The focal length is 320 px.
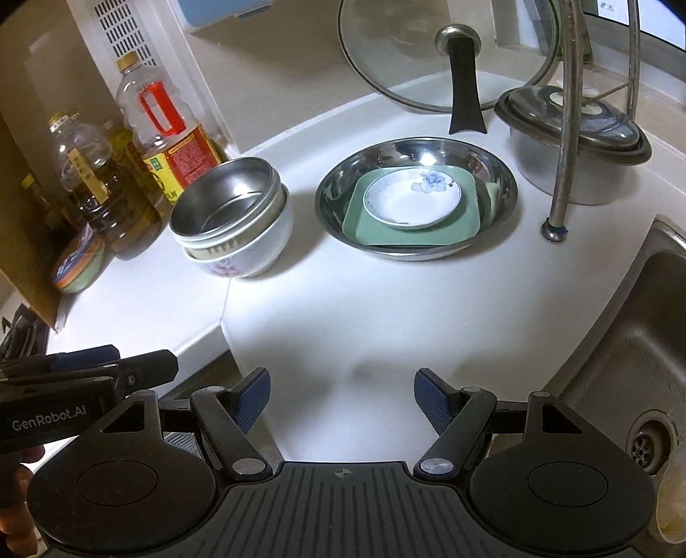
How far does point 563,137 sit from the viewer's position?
0.189 meters

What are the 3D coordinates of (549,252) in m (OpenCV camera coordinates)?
(0.198, -0.040, 0.257)

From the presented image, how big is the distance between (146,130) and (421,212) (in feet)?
1.366

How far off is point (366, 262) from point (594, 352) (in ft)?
0.817

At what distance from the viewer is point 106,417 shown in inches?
2.58

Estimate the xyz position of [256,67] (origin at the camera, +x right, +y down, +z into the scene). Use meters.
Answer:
(-0.117, -0.313, 0.351)

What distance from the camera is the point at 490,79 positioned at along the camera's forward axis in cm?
45.7

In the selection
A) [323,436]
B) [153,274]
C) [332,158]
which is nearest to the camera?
[323,436]

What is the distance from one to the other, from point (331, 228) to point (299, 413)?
16.9 centimetres

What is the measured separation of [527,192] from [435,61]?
363 millimetres

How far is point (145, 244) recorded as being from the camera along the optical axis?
0.458 metres

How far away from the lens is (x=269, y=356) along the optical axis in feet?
0.882

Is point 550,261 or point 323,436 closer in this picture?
point 323,436

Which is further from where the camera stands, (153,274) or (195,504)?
(153,274)

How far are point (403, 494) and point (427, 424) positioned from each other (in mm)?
169

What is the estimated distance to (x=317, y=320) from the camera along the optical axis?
27.9 centimetres

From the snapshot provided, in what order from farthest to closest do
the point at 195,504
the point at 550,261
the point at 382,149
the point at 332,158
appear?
1. the point at 332,158
2. the point at 382,149
3. the point at 550,261
4. the point at 195,504

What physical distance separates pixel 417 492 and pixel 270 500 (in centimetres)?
2.6

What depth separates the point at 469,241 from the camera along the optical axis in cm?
25.2

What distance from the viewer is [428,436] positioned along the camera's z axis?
0.196 m

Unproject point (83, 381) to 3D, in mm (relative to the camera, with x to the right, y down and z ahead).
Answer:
(-108, 36, 99)

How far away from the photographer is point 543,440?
0.193ft

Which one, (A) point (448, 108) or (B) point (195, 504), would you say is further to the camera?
(A) point (448, 108)
